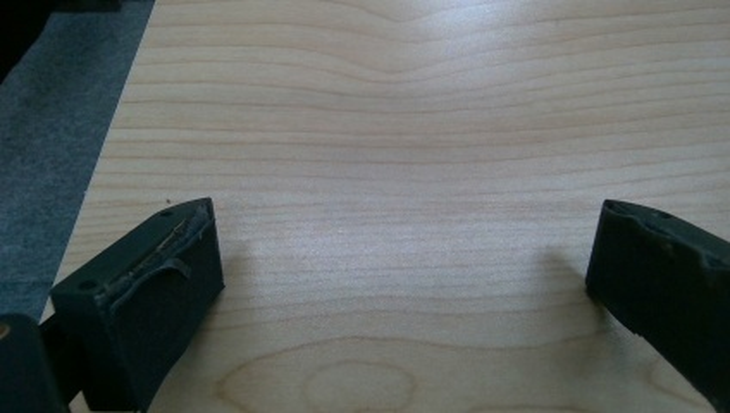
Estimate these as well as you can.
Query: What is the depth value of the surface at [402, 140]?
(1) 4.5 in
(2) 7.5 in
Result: 1
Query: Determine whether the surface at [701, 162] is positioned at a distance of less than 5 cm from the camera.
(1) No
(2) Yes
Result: 1
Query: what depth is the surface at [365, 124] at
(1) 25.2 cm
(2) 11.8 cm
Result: 2
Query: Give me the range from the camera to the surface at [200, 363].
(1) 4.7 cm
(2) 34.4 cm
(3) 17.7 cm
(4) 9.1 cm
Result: 4
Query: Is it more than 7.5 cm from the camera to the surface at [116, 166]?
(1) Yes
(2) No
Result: 1
